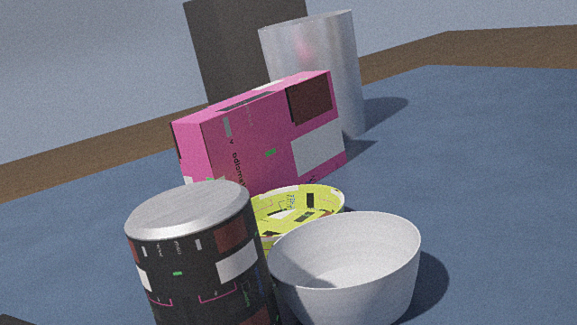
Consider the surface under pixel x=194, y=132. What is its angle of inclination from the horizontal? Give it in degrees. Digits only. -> 90
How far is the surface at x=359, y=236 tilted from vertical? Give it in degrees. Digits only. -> 16
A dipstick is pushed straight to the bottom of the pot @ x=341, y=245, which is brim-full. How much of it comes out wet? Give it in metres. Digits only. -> 0.040
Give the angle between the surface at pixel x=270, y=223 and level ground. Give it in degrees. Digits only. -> 0
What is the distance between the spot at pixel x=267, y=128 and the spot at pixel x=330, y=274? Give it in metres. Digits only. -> 0.195
